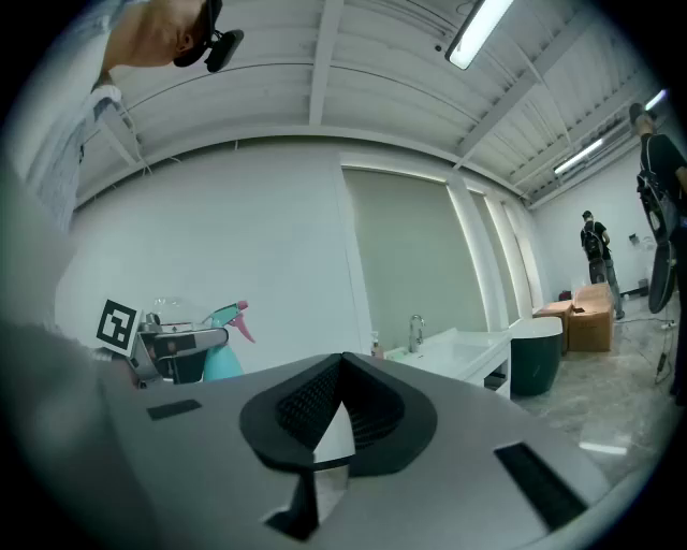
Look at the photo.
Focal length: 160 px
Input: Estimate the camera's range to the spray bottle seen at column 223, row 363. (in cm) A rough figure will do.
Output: Its depth is about 20 centimeters.
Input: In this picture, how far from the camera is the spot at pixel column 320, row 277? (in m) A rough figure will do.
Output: 1.04 meters from the camera.
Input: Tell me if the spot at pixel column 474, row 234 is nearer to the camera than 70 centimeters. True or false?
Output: false
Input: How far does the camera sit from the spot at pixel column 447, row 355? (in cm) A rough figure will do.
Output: Somewhere near 98 centimeters.
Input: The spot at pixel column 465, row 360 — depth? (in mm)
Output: Roughly 876 millimeters from the viewpoint.
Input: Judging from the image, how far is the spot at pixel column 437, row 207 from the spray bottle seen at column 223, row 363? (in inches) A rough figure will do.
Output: Estimated: 90 inches.
